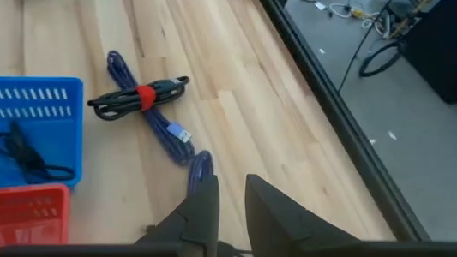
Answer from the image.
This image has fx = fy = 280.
Which half of the photo would you search to find the red strap at (x=147, y=94), right or left? left
If this photo were rotated 180 degrees, which side would the red strap at (x=147, y=94) be on, right or left? right
